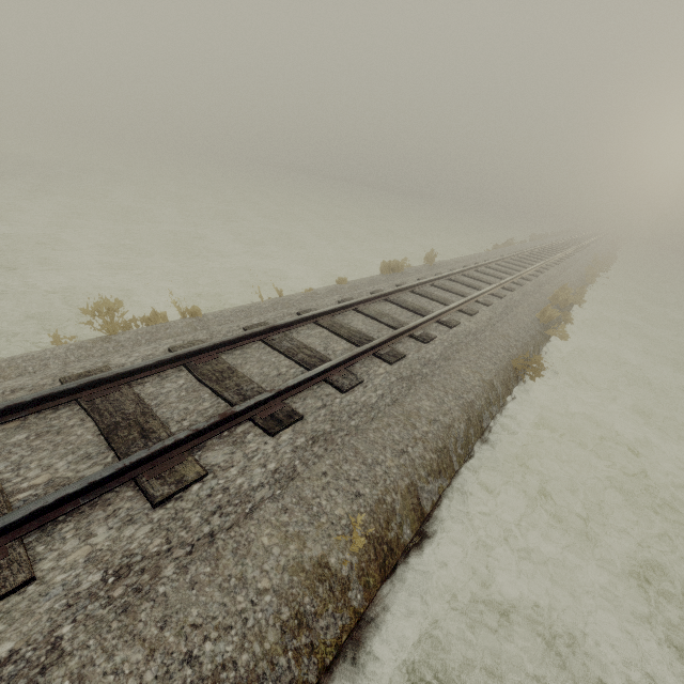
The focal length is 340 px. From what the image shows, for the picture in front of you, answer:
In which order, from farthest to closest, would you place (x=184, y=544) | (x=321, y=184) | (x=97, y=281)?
(x=321, y=184) → (x=97, y=281) → (x=184, y=544)

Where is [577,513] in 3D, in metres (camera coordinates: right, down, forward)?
(3.89, 2.84, 5.65)

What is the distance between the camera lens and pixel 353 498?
3816 mm

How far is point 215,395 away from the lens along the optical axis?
4.70 m

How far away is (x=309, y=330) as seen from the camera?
6926 millimetres

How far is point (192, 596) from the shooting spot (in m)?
2.75

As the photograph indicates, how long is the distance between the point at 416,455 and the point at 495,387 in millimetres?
3141

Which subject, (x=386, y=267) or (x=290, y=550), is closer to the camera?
(x=290, y=550)

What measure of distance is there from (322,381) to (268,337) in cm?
149

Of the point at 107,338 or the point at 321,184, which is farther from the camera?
the point at 321,184

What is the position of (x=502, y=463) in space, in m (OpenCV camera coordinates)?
(2.97, 2.24, 6.32)

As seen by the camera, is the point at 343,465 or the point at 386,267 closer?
the point at 343,465

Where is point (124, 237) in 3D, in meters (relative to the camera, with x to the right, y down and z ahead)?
(-8.86, -4.24, 13.93)

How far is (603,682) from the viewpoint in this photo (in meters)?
3.63

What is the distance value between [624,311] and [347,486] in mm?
20843

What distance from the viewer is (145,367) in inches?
184

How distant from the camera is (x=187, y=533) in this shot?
309 centimetres

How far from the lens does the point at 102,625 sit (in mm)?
2492

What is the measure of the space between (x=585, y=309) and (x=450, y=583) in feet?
55.6

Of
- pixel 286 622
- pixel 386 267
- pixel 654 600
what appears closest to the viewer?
pixel 286 622

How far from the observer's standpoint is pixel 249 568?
9.89 feet
